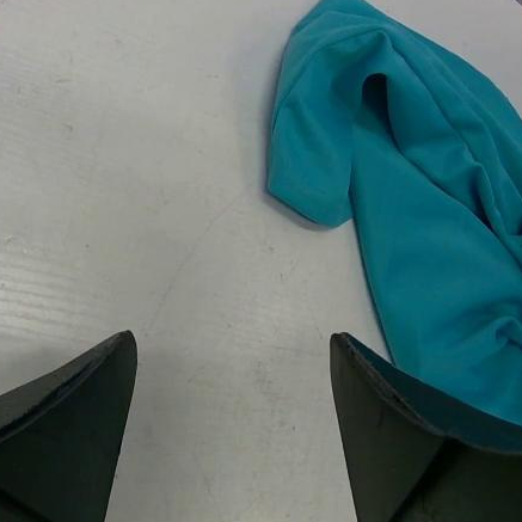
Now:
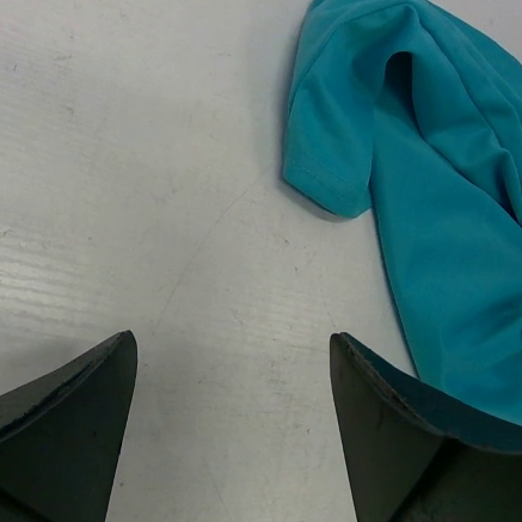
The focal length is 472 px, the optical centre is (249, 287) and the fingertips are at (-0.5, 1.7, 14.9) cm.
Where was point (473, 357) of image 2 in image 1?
[451, 359]
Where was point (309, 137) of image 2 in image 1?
[291, 152]
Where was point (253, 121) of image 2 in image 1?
[240, 137]
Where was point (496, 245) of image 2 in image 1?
[472, 253]
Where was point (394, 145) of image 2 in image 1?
[372, 159]
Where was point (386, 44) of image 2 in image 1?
[361, 67]
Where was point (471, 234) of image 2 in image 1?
[447, 242]
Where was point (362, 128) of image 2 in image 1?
[341, 144]
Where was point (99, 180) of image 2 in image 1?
[96, 193]
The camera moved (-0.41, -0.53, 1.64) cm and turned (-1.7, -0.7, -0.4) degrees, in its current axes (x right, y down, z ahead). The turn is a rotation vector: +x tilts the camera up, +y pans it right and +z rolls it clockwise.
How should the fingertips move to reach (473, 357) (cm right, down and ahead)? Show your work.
In image 1: (451, 359)
Lens distortion: small, but the point shifts too little to triangulate reliably
Depth ~ 30.2 cm
Right of the camera ~ 14.5 cm
Down from the camera ~ 4.6 cm
Offset = (right, down, depth) - fingertips = (14.5, 4.6, 30.2) - (-0.5, 1.7, 14.9) = (15.0, 2.9, 15.3) cm
Is that point where the fingertips would close? no
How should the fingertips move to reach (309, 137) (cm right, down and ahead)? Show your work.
In image 1: (291, 152)
Lens distortion: small
Corrected for the turn = (291, 152) rotated by (1.7, 0.7, 0.4) degrees = (298, 137)
Parallax in x = 298 - 309 = -11 px
Pixels from centre = 298 - 249 = 49 px
Depth = (focal length * move right - pixels from centre * move ahead) / parallax = (472 * (-0.41) - 49 * 1.64) / (-11) = (-193.52 - 80.36) / (-11) = -273.88 / (-11) = 24.9 cm
Right of the camera = (x - centre x) * depth / focal length = (309 - 249) * 24.9 / 472 = 3.2 cm
Down from the camera = (y - centre y) * depth / focal length = (137 - 287) * 24.9 / 472 = -7.9 cm
Offset = (right, down, depth) - fingertips = (3.2, -7.9, 24.9) - (-0.5, 1.7, 14.9) = (3.7, -9.6, 10.0) cm
Is that point where the fingertips would close? no
